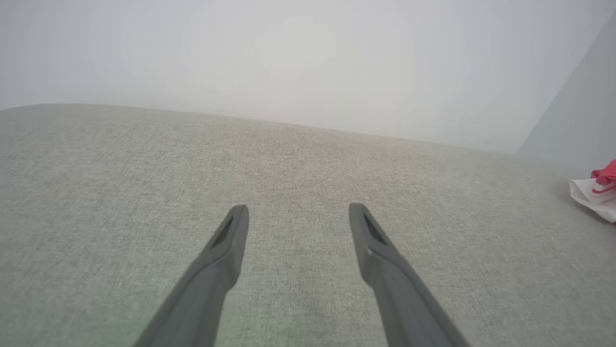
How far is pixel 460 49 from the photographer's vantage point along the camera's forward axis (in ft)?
1.478

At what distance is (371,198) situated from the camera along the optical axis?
22.7 cm

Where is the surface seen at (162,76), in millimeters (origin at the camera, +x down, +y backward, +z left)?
(-154, -391, 230)

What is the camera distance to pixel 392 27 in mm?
404

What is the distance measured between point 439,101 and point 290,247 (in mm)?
464

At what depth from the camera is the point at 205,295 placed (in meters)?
0.064

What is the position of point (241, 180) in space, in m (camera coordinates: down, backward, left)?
(0.006, -0.220, 0.058)

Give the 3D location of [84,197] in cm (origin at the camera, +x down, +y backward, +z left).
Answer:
(1.8, -18.0, 16.5)

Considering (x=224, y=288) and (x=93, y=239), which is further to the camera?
(x=93, y=239)

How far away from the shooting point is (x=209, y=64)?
15.27 inches

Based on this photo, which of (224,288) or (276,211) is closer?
(224,288)

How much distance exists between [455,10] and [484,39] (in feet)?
0.292

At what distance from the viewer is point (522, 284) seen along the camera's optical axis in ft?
0.583

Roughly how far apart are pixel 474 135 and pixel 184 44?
1.949ft

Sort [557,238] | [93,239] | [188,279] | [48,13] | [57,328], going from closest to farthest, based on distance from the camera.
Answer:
[188,279] < [57,328] < [93,239] < [557,238] < [48,13]

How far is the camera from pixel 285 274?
0.154m

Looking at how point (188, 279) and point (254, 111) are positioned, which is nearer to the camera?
point (188, 279)

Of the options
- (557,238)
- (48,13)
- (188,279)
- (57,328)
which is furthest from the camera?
(48,13)

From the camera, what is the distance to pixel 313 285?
0.151 metres

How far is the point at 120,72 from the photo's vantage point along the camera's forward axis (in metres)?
0.379

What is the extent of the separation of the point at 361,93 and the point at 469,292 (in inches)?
14.31

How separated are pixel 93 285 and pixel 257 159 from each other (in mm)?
155

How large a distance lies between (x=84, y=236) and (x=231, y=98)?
318 mm
